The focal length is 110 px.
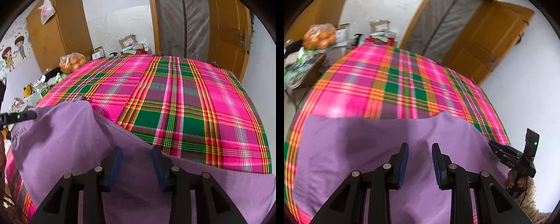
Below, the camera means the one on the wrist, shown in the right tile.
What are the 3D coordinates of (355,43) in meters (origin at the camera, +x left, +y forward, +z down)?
(0.855, 0.917, -0.957)

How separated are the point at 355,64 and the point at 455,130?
1.058 feet

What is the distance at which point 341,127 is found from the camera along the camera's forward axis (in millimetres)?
120

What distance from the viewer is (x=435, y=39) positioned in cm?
141.1

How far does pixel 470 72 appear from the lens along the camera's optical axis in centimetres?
108.3

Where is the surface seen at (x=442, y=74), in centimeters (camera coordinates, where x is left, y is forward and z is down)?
(-9.4, 44.2, -19.8)

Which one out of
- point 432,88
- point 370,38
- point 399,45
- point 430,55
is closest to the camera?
point 432,88

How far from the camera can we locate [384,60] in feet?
1.024

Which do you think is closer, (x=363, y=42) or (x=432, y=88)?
(x=432, y=88)

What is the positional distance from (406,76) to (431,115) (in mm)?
148

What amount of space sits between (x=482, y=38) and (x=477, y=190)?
4.957ft

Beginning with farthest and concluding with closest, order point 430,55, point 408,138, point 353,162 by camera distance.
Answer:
point 430,55
point 408,138
point 353,162

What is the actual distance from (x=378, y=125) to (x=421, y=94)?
0.160m

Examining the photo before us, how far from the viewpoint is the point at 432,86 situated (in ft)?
1.086

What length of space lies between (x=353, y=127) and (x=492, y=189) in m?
0.169

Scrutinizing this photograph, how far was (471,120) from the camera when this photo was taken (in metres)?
0.317

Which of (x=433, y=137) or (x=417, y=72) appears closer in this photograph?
(x=433, y=137)

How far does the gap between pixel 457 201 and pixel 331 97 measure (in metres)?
0.250

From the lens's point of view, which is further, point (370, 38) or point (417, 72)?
point (370, 38)

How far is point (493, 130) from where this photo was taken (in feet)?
1.192

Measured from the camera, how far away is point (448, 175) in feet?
0.241

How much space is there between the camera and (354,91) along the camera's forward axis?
7.49 inches

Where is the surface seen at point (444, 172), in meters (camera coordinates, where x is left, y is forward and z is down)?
(-0.017, 0.073, 0.042)
